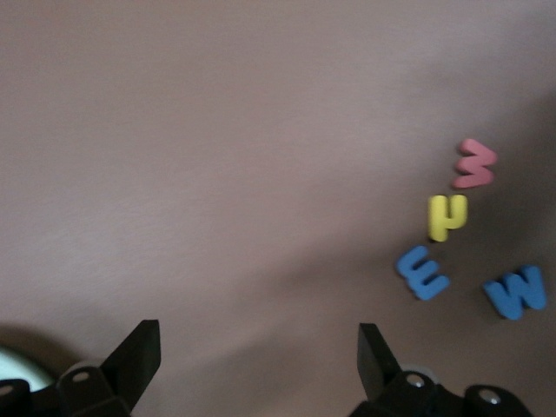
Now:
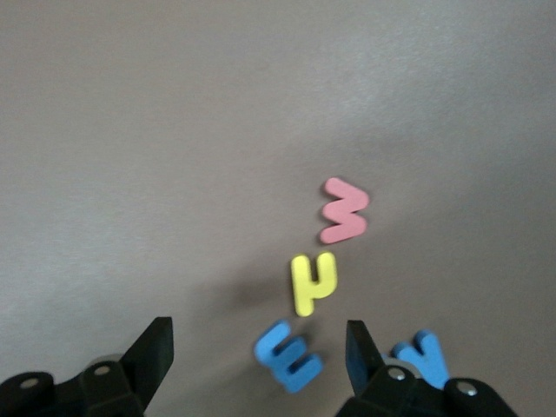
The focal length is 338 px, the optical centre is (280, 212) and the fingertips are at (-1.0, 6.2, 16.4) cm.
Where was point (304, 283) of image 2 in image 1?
[439, 218]
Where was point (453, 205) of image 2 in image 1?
out of view
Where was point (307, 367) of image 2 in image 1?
[438, 280]
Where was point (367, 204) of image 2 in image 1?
[495, 160]
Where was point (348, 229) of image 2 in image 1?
[478, 179]
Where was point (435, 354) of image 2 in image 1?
[537, 282]
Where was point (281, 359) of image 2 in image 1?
[418, 272]
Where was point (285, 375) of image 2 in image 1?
[420, 285]
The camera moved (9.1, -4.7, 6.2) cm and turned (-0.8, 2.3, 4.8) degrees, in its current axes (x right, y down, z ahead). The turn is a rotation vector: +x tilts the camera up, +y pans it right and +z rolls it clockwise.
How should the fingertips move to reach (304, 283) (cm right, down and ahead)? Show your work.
Same point in image 1: (439, 218)
Lens distortion: small
Without the rotation = (439, 218) rotated by (0.8, -2.3, -4.8) degrees = (423, 201)
Shift in x = 423 - 304 = 119 px
Pixels from centre = 423 - 280 = 143 px
Depth = (focal length × move right - pixels from centre × move ahead) / shift = (338 × 9.1 - 143 × 6.2) / 119 = (3075.8 - 886.6) / 119 = 2189.2 / 119 = 18.4 cm
Right of the camera = (x - centre x) × depth / focal length = (304 - 280) × 18.4 / 338 = 1.3 cm
Down from the camera = (y - centre y) × depth / focal length = (283 - 212) × 18.4 / 338 = 3.9 cm
From the fingertips = (right, down, depth) - fingertips = (1.3, 3.9, 18.4) - (-1.0, 6.2, 16.4) = (2.3, -2.3, 2.0) cm
Would the fingertips close on that exact spot? no
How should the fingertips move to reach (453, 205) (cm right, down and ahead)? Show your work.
Same point in image 1: out of view, so can't triangulate
Depth by eye ≈ 19.4 cm
Right of the camera = (x - centre x) × depth / focal length = (453 - 280) × 19.4 / 338 = 9.9 cm
Down from the camera = (y - centre y) × depth / focal length = (205 - 212) × 19.4 / 338 = -0.4 cm
From the fingertips = (right, down, depth) - fingertips = (9.9, -0.4, 19.4) - (-1.0, 6.2, 16.4) = (10.9, -6.6, 3.0) cm
Would the fingertips close on that exact spot? no
